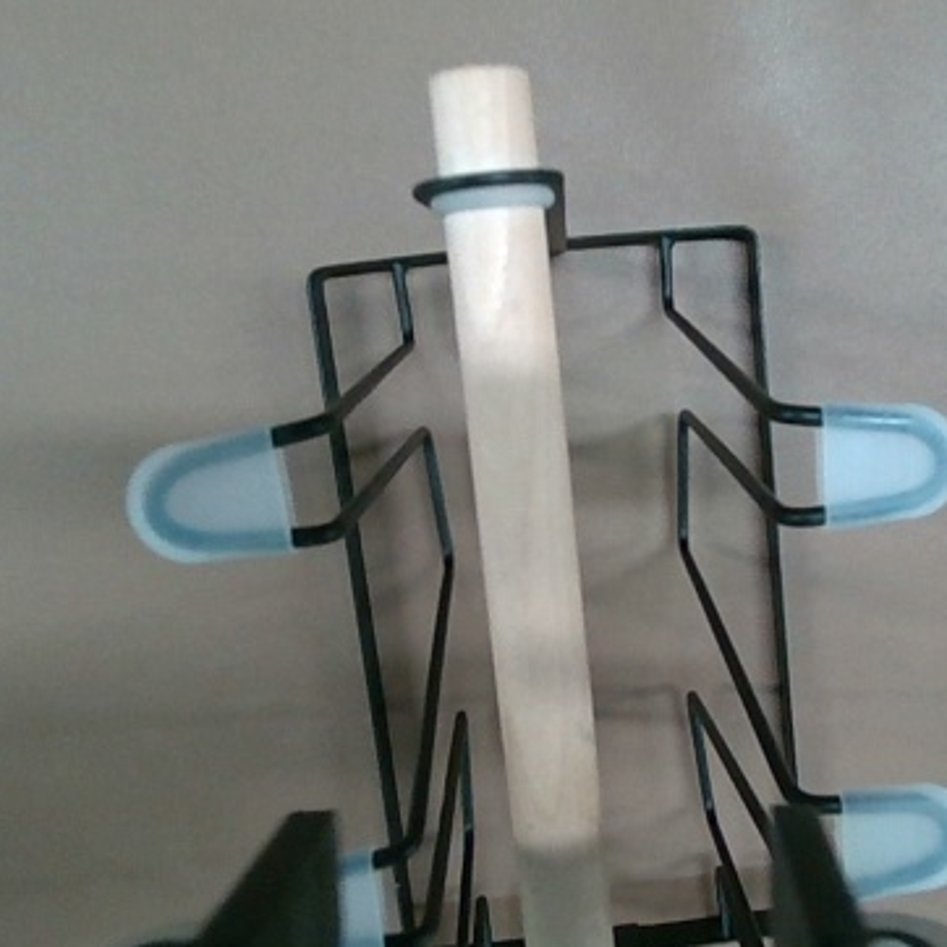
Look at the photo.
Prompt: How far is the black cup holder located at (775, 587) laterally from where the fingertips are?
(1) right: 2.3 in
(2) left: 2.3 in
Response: (1)

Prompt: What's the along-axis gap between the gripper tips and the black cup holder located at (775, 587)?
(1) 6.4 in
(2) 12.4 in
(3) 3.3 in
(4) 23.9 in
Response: (1)

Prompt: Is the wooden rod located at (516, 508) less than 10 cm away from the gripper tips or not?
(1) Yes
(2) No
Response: (1)

